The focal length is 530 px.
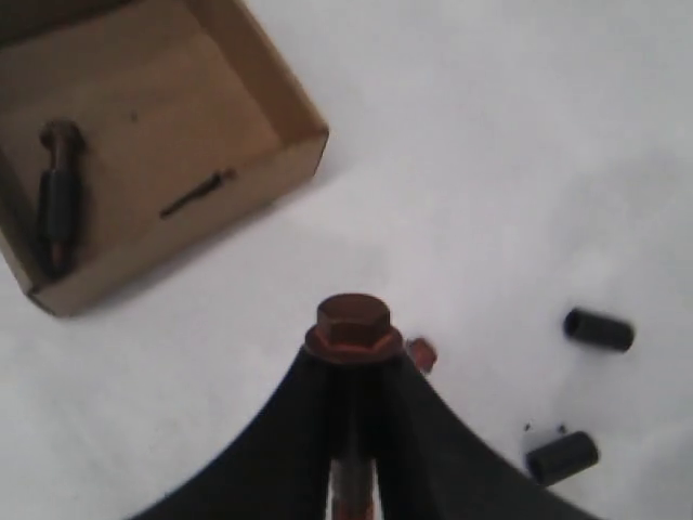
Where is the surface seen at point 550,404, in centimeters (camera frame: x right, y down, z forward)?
(11.5, 9.5, 30.5)

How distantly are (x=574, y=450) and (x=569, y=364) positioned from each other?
1.95 inches

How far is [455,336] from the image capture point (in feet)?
1.004

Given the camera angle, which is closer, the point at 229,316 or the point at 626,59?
the point at 229,316

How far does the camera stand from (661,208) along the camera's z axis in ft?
1.211

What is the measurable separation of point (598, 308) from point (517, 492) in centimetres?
30.0

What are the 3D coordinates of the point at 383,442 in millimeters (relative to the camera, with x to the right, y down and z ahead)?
(7, 38, 99)

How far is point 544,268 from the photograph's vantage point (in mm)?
333

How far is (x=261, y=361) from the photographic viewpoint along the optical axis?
0.277 meters

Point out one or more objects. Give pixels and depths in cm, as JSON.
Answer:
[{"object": "rusty bolt", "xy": [352, 324], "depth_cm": 10.3}]

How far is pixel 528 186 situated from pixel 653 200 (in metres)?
0.093

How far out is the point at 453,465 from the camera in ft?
0.234

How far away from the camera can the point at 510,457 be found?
29.0 cm

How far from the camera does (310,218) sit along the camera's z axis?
31.0 centimetres

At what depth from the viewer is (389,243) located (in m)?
0.316

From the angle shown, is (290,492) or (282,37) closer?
(290,492)

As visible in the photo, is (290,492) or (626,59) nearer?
(290,492)

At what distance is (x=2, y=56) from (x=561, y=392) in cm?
36.5
